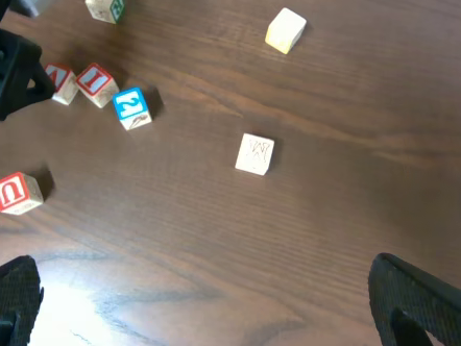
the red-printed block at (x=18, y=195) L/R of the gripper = Left
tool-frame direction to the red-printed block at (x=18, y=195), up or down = Down
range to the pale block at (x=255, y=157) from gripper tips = 23.7 cm
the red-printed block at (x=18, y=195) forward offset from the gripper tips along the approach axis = 20.2 cm
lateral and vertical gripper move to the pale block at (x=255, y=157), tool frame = Right: 5.2 cm, down: 6.4 cm
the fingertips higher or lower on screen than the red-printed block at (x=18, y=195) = Lower
